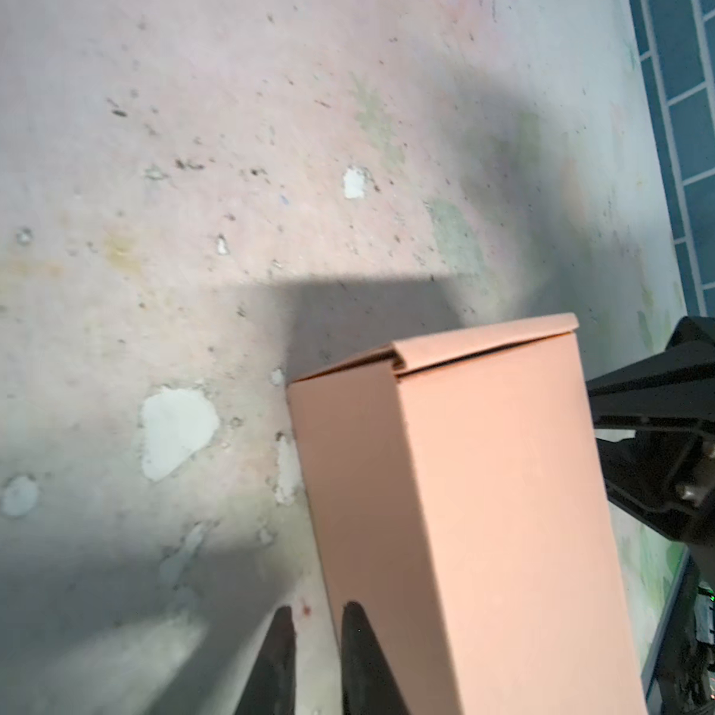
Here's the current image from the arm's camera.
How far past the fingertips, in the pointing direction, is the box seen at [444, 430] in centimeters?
1.7 cm in the pointing direction.
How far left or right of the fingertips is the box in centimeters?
Close to 3.1 cm to the right.
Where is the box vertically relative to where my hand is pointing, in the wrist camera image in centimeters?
Approximately 3.9 cm up.
